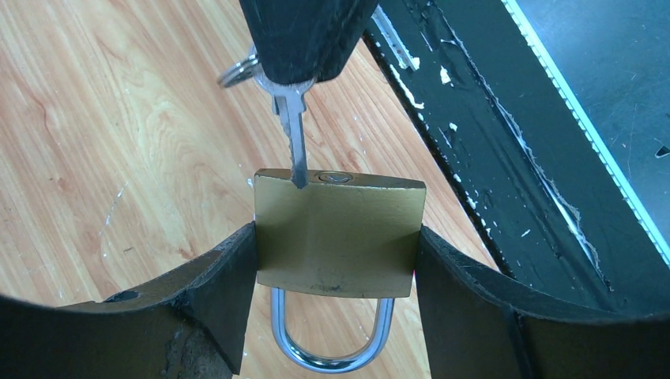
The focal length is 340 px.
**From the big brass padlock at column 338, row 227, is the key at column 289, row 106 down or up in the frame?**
up

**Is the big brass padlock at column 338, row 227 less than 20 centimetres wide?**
yes

